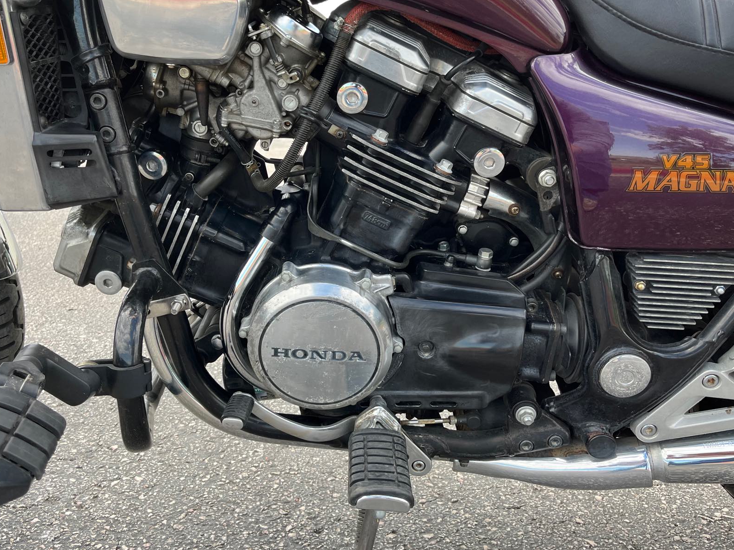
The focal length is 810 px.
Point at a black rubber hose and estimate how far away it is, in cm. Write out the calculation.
Position in the image: (307, 115)
Opposite edges: (268, 192), (350, 32)
Apparent span = √((350 - 268)² + (192 - 32)²) = 180 px
Physical span ≈ 18.7 cm
Depth = focal length × physical span / apparent span = 810 × 18.7 / 180 = 84.2 cm
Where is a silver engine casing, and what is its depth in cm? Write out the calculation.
Position in the image: (323, 333)
Opposite edges: (249, 358), (391, 312)
Apparent span = √((391 - 249)² + (358 - 312)²) = 149 px
Physical span ≈ 15.9 cm
Depth = focal length × physical span / apparent span = 810 × 15.9 / 149 = 86.4 cm
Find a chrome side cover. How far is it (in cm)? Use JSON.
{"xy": [171, 14], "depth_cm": 77.4}
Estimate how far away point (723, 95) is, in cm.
83.4
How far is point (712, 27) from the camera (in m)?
0.824
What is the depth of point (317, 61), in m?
0.851
